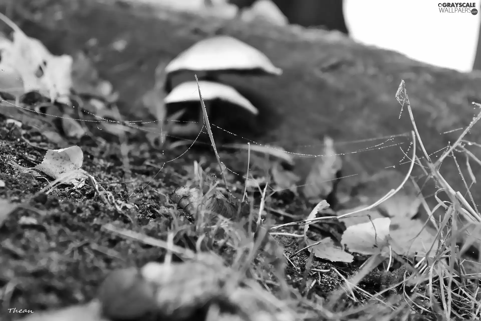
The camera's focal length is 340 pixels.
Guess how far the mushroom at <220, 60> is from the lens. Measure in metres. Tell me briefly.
The depth of the mushroom at <220, 60> is 0.182 metres.
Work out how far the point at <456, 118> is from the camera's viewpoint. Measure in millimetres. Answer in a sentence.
The point at <456, 118> appears at a camera distance of 190 millimetres.
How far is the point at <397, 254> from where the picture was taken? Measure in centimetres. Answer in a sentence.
The range from the camera to the point at <397, 254> is 12.3 centimetres.
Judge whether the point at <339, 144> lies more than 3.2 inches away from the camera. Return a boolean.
true
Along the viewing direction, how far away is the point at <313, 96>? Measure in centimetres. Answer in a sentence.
From where the picture was taken, the point at <313, 96> is about 21.1 centimetres away.
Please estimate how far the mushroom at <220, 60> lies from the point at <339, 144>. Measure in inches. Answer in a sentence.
The direct distance between the mushroom at <220, 60> and the point at <339, 144> works out to 3.3 inches.
